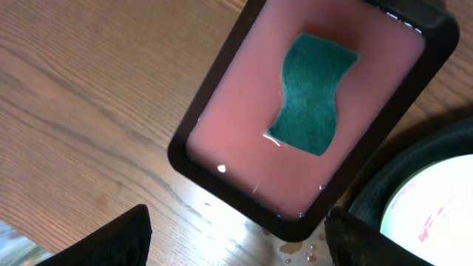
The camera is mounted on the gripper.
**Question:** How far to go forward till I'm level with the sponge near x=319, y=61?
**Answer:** Roughly 17.7 cm ahead of the tips.

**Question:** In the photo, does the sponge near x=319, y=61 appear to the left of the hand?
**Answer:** No

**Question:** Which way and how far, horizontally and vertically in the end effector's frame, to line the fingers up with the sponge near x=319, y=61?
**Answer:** Move 8.2 cm right and 3.1 cm up.

